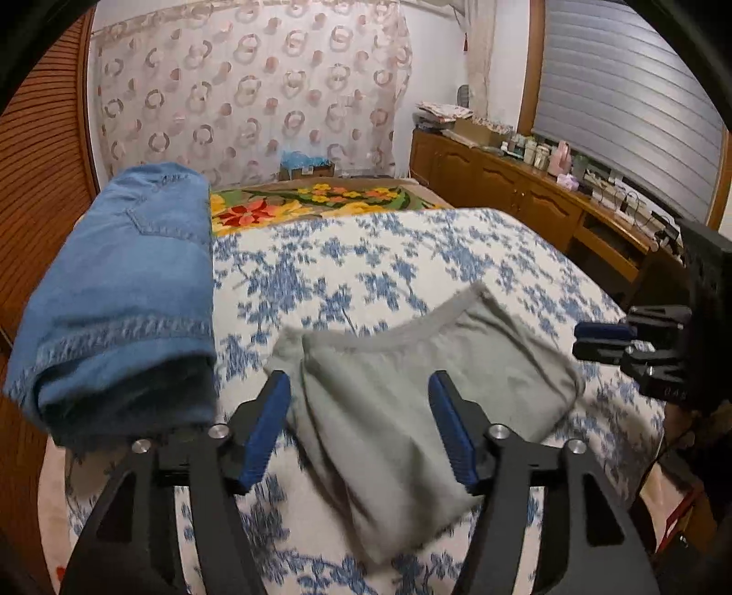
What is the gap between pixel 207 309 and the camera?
16.2 cm

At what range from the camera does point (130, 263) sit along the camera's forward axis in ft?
0.447

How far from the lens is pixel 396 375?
0.180m

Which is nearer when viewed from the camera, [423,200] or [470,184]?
[423,200]

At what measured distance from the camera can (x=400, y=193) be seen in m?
1.275

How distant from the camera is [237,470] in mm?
61

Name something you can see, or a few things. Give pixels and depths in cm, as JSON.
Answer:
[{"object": "blue-flowered bedspread", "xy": [366, 266], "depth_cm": 29.9}, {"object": "wooden sideboard", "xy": [525, 192], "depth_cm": 124.2}, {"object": "flowered blanket", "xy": [312, 202], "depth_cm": 110.5}]

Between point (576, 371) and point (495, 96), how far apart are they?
2254 mm

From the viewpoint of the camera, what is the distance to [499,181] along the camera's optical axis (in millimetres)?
1378

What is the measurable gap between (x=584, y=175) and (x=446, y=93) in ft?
4.320

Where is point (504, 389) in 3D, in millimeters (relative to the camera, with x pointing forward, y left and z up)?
(176, -103, -58)

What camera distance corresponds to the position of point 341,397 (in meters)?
0.154

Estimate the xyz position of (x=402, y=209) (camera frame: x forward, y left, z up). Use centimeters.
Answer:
(112.3, -18.2, 40.9)

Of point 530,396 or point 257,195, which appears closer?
point 530,396

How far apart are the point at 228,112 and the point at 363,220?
1750mm

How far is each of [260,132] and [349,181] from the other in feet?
2.778

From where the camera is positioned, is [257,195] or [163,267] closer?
[163,267]

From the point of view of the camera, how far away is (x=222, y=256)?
29.9 cm
